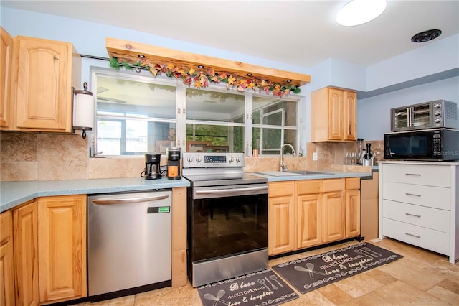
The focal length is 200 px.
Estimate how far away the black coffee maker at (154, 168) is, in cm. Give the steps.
Edge pixels: (153, 153), (153, 179)
Real size ≈ 26.0 cm
Apparent size = 179 - 153 = 26 px
Depth = focal length * real size / apparent size = 200 * 26.0 / 26 = 200.0 cm
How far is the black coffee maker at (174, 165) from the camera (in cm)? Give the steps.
Edge pixels: (173, 147), (173, 179)
Real size ≈ 31.0 cm
Apparent size = 179 - 147 = 32 px
Depth = focal length * real size / apparent size = 200 * 31.0 / 32 = 193.8 cm
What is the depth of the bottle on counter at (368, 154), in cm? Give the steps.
Edge pixels: (368, 142), (367, 166)
Real size ≈ 36.2 cm
Apparent size = sqrt((368 - 367)^2 + (166 - 142)^2) = 24 px
Depth = focal length * real size / apparent size = 200 * 36.2 / 24 = 301.7 cm
